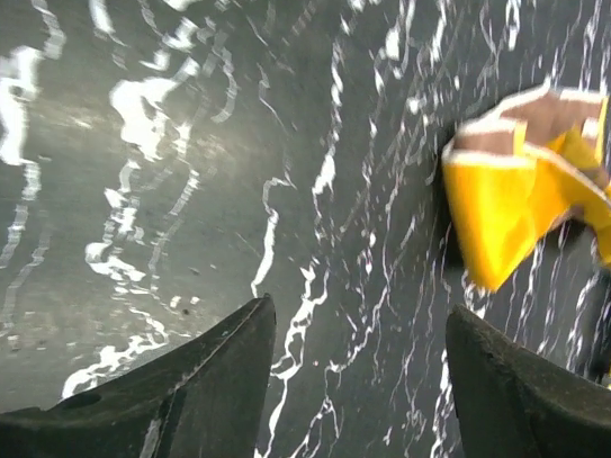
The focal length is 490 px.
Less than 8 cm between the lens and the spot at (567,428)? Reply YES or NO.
YES.
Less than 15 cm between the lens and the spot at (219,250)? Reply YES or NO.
NO.
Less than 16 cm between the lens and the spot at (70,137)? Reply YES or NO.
NO.
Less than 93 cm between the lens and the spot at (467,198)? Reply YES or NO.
YES.
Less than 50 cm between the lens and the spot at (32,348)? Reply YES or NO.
YES.
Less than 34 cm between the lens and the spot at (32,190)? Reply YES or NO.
YES.
